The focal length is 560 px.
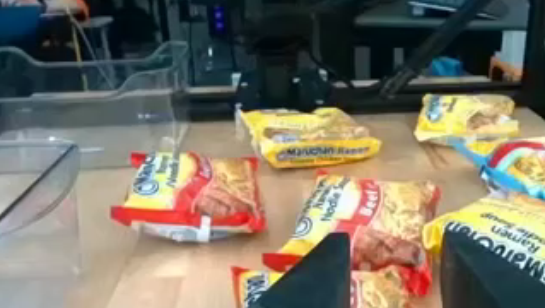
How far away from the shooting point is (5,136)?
0.618 m

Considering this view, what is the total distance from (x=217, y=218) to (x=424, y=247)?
0.168m

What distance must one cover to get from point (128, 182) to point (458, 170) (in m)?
0.343

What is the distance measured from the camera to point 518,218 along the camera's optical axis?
38.0cm

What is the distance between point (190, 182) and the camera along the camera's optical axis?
1.578 ft

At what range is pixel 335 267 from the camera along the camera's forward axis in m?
0.087

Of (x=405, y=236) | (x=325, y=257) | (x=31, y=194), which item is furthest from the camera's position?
(x=405, y=236)

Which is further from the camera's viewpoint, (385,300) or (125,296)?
(125,296)

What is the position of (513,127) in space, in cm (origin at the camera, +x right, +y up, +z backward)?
(26.9, 3.0, -58.9)

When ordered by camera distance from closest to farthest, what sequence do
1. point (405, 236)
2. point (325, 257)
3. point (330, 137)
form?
point (325, 257)
point (405, 236)
point (330, 137)

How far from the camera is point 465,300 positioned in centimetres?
8.5

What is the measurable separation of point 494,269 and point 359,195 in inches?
13.51

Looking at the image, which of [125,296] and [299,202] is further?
[299,202]

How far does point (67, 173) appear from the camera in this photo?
0.400m

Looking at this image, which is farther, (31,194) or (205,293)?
(205,293)

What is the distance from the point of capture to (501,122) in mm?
597

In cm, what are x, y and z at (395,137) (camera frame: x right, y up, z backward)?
(15.1, 2.0, -66.4)

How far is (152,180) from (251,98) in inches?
10.51

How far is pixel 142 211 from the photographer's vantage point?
0.443 metres

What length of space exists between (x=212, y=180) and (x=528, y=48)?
49.1cm

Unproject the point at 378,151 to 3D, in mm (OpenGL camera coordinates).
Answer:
(119, 3, -609)

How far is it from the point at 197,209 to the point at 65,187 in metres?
0.103

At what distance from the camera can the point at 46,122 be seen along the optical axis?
0.619 m
